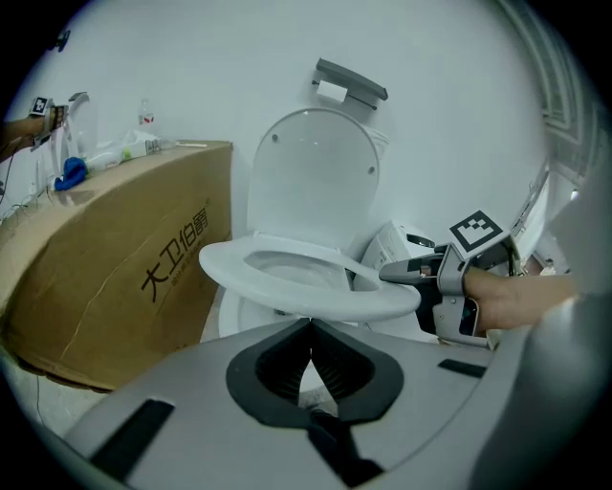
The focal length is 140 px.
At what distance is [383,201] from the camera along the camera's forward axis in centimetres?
74.5

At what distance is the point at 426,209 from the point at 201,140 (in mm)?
1315

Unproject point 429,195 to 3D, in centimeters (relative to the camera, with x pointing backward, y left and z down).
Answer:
(-71.8, -76.0, -31.2)

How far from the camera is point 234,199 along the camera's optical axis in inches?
27.17

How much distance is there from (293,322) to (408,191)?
0.925 meters

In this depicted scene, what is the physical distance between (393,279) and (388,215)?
0.752m

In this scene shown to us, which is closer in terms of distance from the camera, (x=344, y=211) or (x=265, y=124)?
(x=344, y=211)

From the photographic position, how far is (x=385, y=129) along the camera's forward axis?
0.508 m

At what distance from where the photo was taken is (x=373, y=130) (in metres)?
0.326

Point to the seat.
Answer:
(230, 262)

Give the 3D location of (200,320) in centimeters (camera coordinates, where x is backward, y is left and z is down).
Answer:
(-49.0, 45.6, 31.6)

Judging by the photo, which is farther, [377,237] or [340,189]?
[377,237]

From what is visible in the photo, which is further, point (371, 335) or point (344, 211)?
point (344, 211)

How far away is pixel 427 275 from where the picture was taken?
0.495ft

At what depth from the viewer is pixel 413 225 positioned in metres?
0.857

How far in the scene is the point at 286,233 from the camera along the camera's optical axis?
1.515 feet

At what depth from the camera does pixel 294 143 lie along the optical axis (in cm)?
31.9

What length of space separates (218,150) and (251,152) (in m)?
0.171
